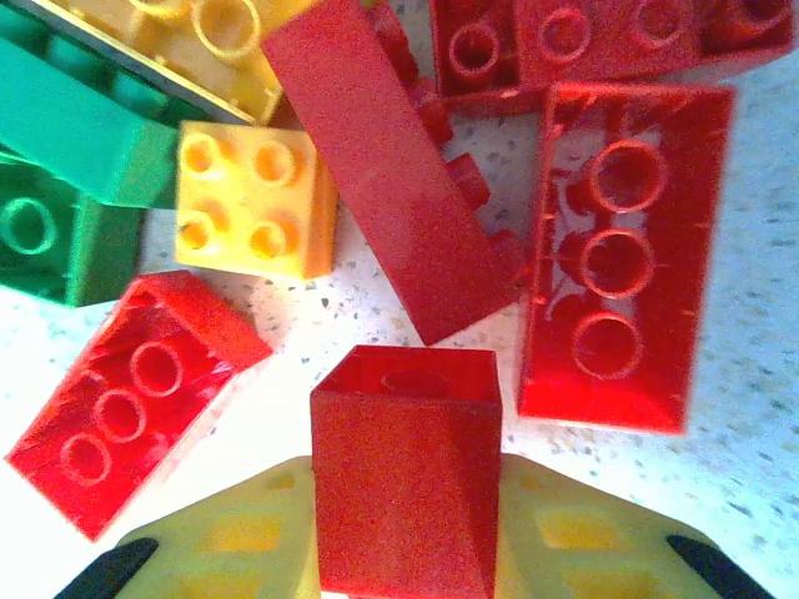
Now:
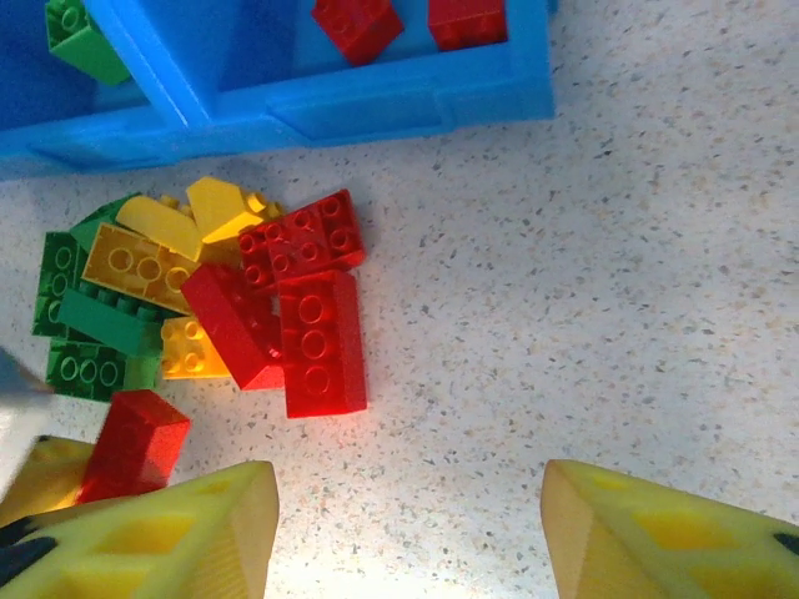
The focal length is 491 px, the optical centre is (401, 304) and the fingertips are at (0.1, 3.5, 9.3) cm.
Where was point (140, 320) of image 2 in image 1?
[125, 108]
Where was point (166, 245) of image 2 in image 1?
out of view
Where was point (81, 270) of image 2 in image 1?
out of view
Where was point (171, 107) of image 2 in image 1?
out of view
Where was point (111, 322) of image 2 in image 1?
[32, 97]
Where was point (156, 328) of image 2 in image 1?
[168, 141]
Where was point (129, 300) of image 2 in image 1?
[90, 47]
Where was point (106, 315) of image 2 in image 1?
[18, 74]
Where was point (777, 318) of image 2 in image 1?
out of view
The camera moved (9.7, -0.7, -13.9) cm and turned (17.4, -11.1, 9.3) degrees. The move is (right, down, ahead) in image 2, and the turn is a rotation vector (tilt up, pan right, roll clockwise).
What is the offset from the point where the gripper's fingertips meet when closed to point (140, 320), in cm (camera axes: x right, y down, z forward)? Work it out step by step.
Match in image 1: (125, 108)
Lens distortion: small
With the camera's turn undone = (125, 108) rotated by (-17.4, 11.1, -9.3) degrees = (238, 308)
Shift in x = 238 − 140 = 98 px
Pixels from centre = 238 − 401 = -163 px
Depth = (focal length × move right − pixels from centre × move ahead) / shift = (491 × 9.7 − (-163) × (-13.9)) / 98 = (4762.7 − 2265.7) / 98 = 2497 / 98 = 25.5 cm
Right of the camera = (x − centre x) × depth / focal length = (140 − 401) × 25.5 / 491 = -13.6 cm
Down from the camera = (y − centre y) × depth / focal length = (320 − 304) × 25.5 / 491 = 0.8 cm
Offset = (right, down, depth) − fingertips = (-13.6, 0.8, 25.5) − (0.1, 3.5, 9.3) = (-13.7, -2.7, 16.2) cm
Between the fingers? no
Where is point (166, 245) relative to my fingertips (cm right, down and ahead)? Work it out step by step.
Match in image 1: out of view, so can't triangulate
Estimated depth ≈ 24.4 cm
Right of the camera = (x − centre x) × depth / focal length = (166 − 401) × 24.4 / 491 = -11.7 cm
Down from the camera = (y − centre y) × depth / focal length = (245 − 304) × 24.4 / 491 = -2.9 cm
Offset = (right, down, depth) − fingertips = (-11.7, -2.9, 24.4) − (0.1, 3.5, 9.3) = (-11.8, -6.4, 15.1) cm
Between the fingers? no
